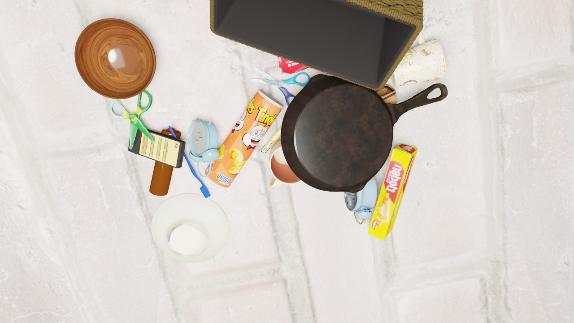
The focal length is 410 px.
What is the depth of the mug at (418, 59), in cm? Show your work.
Edge pixels: (392, 74), (446, 74)
Actual size across the view ≈ 11.0 cm
Apparent size = 446 - 392 = 54 px
Distance from the camera = focal length * actual size / apparent size = 410 * 11.0 / 54 = 83.5 cm
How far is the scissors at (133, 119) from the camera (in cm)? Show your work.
Edge pixels: (115, 99), (130, 149)
Actual size across the view ≈ 10.7 cm
Apparent size = sqrt((130 - 115)^2 + (149 - 99)^2) = 52 px
Distance from the camera = focal length * actual size / apparent size = 410 * 10.7 / 52 = 84.4 cm
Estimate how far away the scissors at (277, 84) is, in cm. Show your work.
Edge pixels: (255, 68), (295, 96)
Actual size across the view ≈ 10.2 cm
Apparent size = sqrt((295 - 255)^2 + (96 - 68)^2) = 49 px
Distance from the camera = focal length * actual size / apparent size = 410 * 10.2 / 49 = 85.3 cm
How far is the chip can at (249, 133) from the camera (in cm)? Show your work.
Edge pixels: (271, 98), (214, 181)
Actual size across the view ≈ 21.2 cm
Apparent size = sqrt((271 - 214)^2 + (181 - 98)^2) = 101 px
Distance from the camera = focal length * actual size / apparent size = 410 * 21.2 / 101 = 86.1 cm
